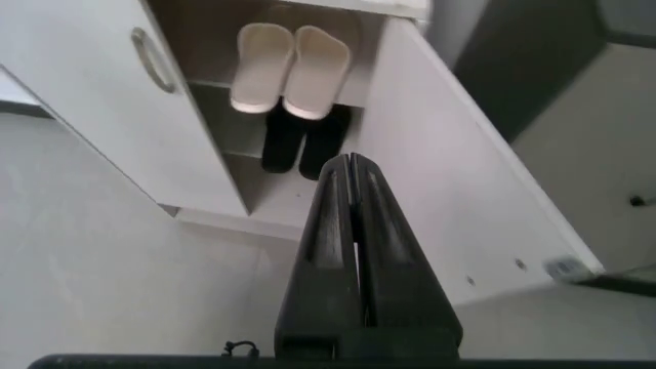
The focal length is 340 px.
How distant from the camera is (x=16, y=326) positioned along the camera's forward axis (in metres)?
1.001

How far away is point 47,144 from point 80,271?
51.2 centimetres

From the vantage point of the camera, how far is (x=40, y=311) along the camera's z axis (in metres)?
1.017

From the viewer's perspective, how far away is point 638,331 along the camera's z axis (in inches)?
39.62

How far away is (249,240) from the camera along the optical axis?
1.079 m

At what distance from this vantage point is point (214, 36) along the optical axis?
0.642m

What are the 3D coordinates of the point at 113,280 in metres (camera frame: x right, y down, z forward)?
(-0.664, 0.309, 1.050)

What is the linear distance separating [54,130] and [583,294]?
1896mm

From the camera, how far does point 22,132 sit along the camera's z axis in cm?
123.4

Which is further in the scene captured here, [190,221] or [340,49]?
[190,221]

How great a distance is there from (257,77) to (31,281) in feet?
3.480

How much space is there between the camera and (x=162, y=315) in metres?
1.014

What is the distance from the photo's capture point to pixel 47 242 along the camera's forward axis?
3.612ft

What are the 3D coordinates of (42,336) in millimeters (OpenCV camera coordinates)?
(-836, 459, 991)

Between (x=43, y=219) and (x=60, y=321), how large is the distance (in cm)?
35.9

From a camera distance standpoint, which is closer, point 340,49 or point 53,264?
point 340,49

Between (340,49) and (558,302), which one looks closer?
(340,49)

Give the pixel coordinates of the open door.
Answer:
[450,174]
